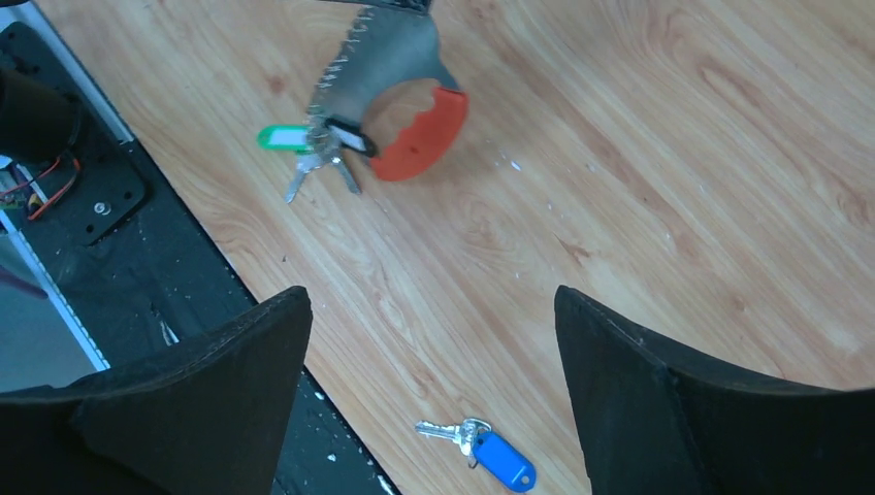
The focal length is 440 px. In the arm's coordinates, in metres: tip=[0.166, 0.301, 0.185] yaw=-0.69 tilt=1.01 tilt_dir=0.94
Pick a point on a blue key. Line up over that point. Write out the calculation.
Blue key: pixel (499, 458)
Going straight down, the gripper lands at: (450, 301)
Offset right in the picture ≈ 0.034 m
Offset up in the picture ≈ -0.106 m
Picture right, in the arm's axes = (cos(yaw), sin(yaw)) = (cos(-0.69), sin(-0.69)) = (0.771, -0.637)
Picture up, in the arm's axes = (-sin(yaw), cos(yaw)) = (0.637, 0.771)
Move = offset right × picture right + offset up × picture up = 0.034 × (0.771, -0.637) + (-0.106) × (0.637, 0.771) = (-0.041, -0.103) m
Target = tip + move = (0.166, 0.301) + (-0.041, -0.103) = (0.125, 0.198) m
Distance to move = √((-0.041)² + (-0.103)²) = 0.111 m
Lined up already (within 0.02 m)? 0.111 ≥ 0.02, so no
